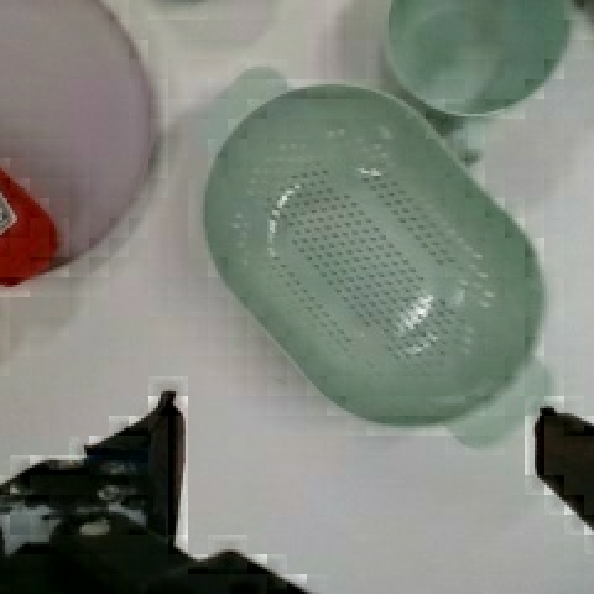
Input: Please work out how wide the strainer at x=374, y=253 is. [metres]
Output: 0.171
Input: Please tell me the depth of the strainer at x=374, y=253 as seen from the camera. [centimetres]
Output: 53.4
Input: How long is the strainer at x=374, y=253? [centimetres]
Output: 25.3
